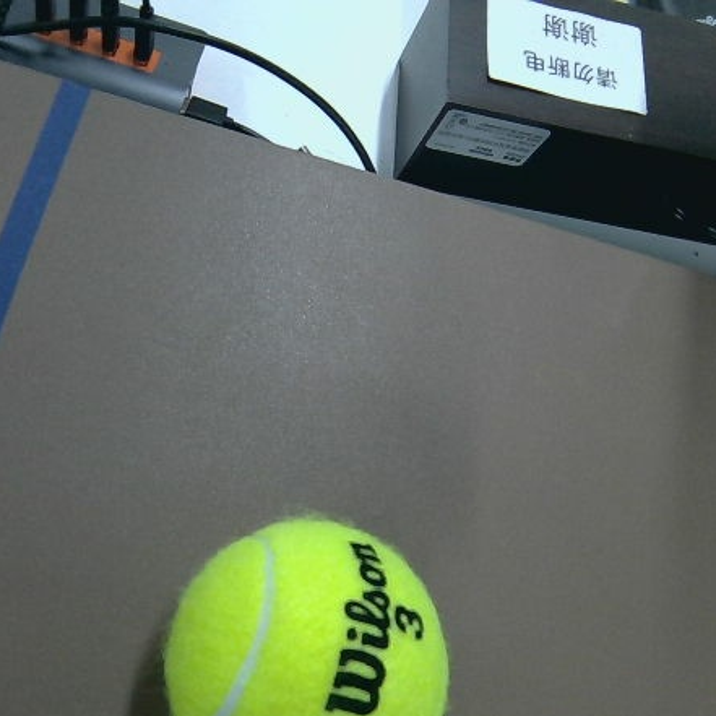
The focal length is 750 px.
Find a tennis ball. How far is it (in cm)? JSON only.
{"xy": [306, 658], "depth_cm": 15.9}
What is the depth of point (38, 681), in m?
0.20
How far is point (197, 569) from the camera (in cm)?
22.0
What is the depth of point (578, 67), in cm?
35.0
